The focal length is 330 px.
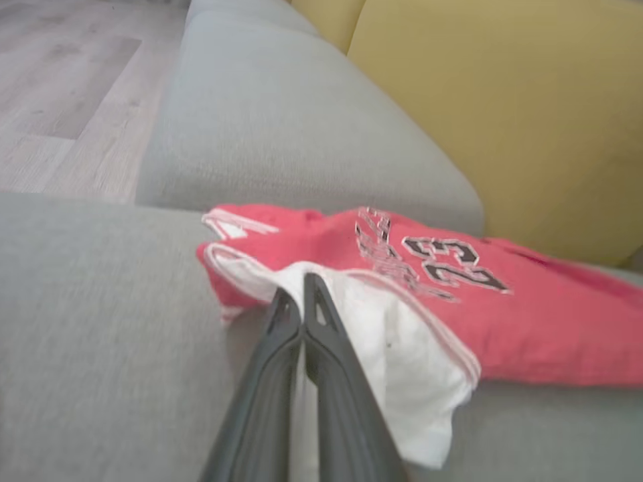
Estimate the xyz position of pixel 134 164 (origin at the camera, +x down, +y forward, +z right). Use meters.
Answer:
(-0.220, 0.908, -0.532)

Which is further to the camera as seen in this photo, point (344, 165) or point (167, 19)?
point (167, 19)

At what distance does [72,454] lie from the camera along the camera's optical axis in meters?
0.122

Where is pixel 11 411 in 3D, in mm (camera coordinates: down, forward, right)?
(75, 126, -136)

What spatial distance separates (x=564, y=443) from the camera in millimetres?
198

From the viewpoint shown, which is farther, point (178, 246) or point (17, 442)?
point (178, 246)

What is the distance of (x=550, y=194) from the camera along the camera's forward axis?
54.8cm

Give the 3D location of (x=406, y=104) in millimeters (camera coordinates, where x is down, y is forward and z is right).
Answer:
(-369, 912, 227)

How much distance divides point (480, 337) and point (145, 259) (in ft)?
0.727

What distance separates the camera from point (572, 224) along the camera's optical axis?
0.550m

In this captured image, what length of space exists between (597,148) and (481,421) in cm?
49.0

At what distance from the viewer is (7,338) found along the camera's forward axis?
0.487 feet

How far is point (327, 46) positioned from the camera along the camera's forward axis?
116.7 centimetres

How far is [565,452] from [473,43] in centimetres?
77.6

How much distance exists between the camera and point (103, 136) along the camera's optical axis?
3.152 ft

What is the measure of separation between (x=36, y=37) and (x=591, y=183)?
208.5 centimetres

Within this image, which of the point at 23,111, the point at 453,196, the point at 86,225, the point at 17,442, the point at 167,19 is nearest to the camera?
the point at 17,442

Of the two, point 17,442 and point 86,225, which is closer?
point 17,442

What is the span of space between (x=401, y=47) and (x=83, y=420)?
1.092 meters

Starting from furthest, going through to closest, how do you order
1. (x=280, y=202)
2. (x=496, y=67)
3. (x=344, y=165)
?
(x=496, y=67) > (x=344, y=165) > (x=280, y=202)

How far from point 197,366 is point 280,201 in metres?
0.287

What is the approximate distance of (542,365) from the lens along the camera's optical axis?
20.8 centimetres

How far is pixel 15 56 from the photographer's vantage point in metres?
1.178
